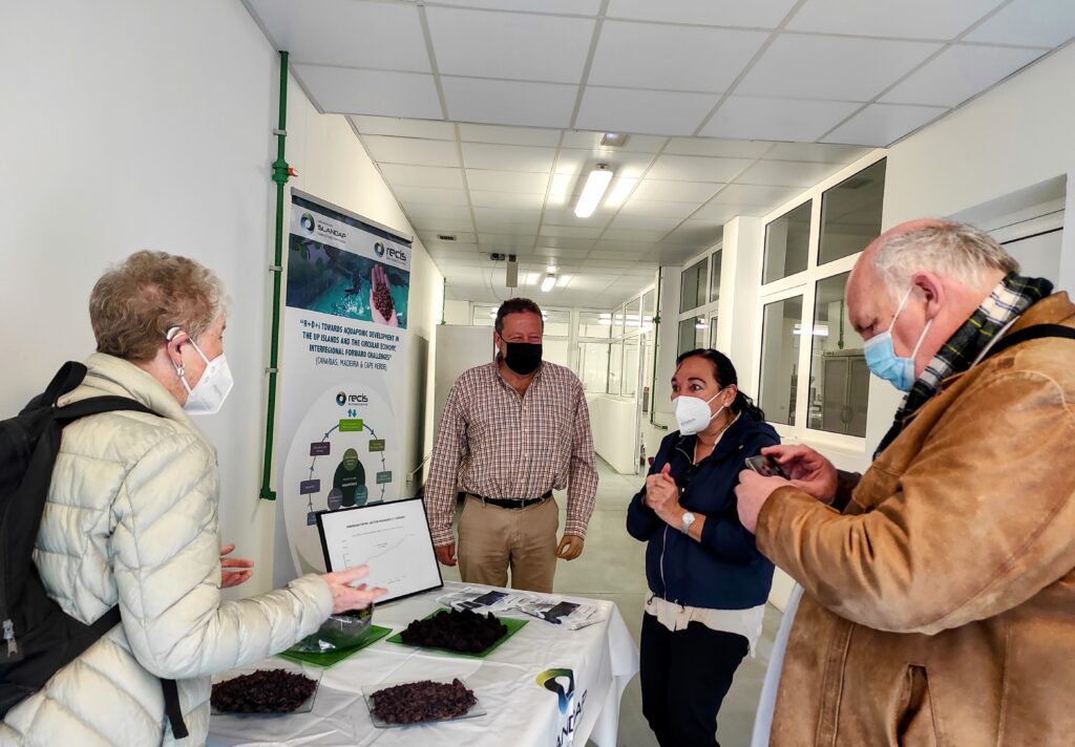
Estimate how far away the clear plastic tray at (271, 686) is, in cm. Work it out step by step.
Edges: (211, 688), (318, 688)
Physical span ≈ 23.6 cm
Apparent span = 318 - 211 = 107 px
Focal length ≈ 600 px
Depth = focal length · physical span / apparent span = 600 · 23.6 / 107 = 132.3 cm
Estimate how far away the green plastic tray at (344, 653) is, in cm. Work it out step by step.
Edges: (286, 659), (391, 629)
Physical span ≈ 24.8 cm
Apparent span = √((391 - 286)² + (659 - 629)²) = 109 px
Depth = focal length · physical span / apparent span = 600 · 24.8 / 109 = 136.5 cm
